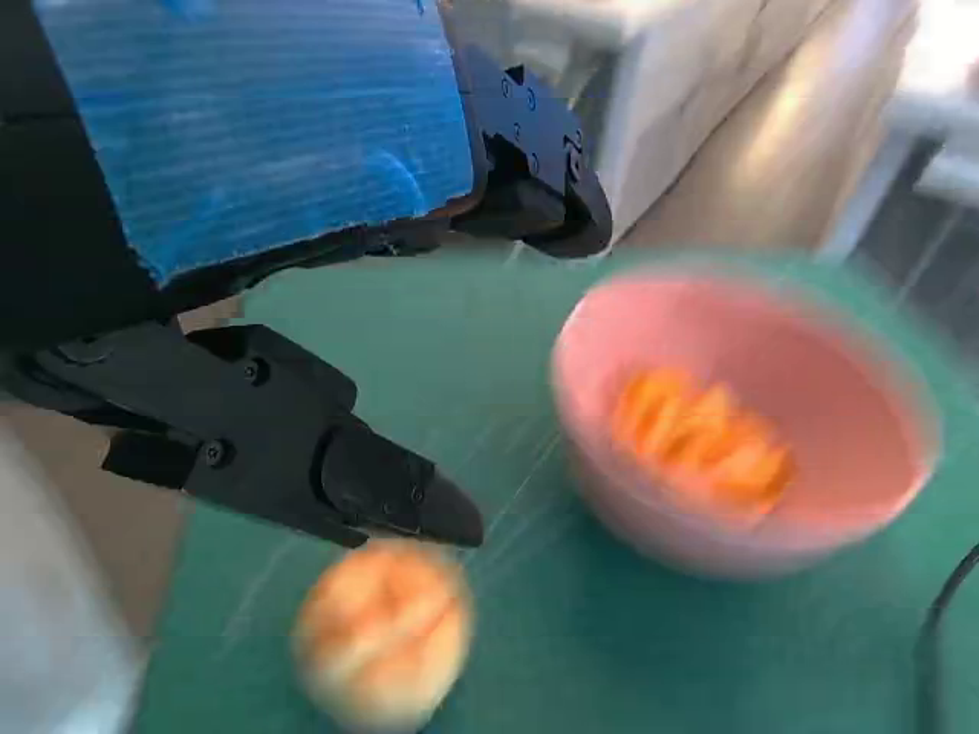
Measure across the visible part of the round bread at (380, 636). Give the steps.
True size ≈ 8.0 cm
Edge pixels: (291, 636), (471, 636)
Size in pixels = 471 - 291 = 180 px
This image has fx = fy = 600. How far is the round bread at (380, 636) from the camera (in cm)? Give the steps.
Depth = focal length * true size / size in pixels = 600 * 8.0 / 180 = 26.7 cm
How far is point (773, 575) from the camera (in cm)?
34.3
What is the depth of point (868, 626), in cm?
33.0
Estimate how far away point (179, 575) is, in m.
0.308
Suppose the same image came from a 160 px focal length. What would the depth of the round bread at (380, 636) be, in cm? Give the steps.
Depth = focal length * true size / size in pixels = 160 * 8.0 / 180 = 7.1 cm
